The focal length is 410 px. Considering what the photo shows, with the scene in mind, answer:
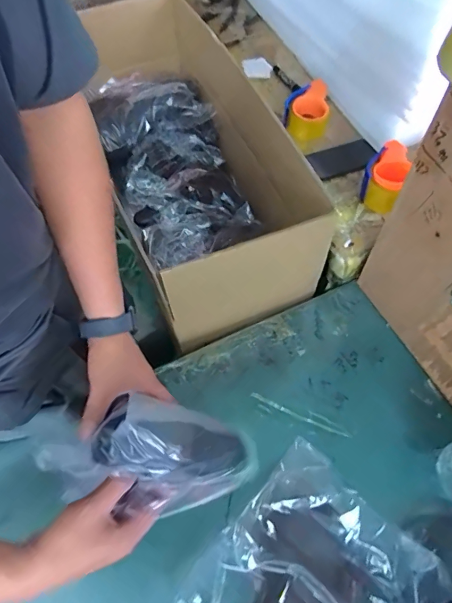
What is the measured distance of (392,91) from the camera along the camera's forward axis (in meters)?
0.808

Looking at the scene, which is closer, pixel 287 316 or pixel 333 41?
pixel 287 316

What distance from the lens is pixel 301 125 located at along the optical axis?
2.959 feet

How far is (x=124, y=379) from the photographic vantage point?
0.492 metres

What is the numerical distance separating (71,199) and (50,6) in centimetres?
16.3

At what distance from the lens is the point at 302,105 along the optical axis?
906 mm

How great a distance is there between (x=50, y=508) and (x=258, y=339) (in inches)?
17.70

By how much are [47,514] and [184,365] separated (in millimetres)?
325

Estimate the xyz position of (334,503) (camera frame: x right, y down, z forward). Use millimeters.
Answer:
(152, 283, 572)

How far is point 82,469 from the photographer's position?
1.554 feet

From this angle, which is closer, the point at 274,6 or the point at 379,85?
the point at 379,85

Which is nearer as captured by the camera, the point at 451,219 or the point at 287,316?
the point at 451,219

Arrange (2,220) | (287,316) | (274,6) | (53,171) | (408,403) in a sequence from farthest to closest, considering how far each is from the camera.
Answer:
(274,6), (287,316), (408,403), (53,171), (2,220)

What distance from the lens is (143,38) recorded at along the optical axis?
1062 mm

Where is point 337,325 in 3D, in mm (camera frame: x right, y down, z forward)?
(211, 45, 771)

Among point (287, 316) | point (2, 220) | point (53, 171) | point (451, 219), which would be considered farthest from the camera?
point (287, 316)

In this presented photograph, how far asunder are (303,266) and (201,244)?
21.0 cm

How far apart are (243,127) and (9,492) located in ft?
2.730

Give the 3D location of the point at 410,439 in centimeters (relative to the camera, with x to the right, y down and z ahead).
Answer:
(29.6, 22.1, 65.6)

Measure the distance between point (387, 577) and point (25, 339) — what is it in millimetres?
518

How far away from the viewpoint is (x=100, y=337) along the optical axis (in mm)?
498

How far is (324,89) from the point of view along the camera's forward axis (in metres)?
0.940

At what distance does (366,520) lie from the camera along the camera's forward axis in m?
0.552
